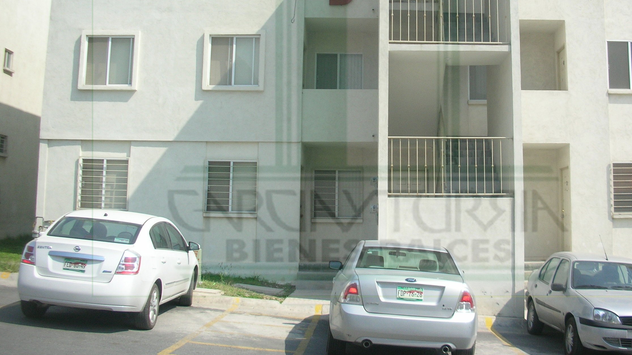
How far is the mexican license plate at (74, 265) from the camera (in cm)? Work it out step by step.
Endpoints: (63, 263), (86, 266)
Real size ≈ 28.5 cm
Size in pixels = √((86 − 63)² + (266 − 263)²) = 23 px
Focal length ≈ 740 px
Distance from the camera = focal length × real size ÷ size in pixels = 740 × 28.5 ÷ 23 = 917.0 cm
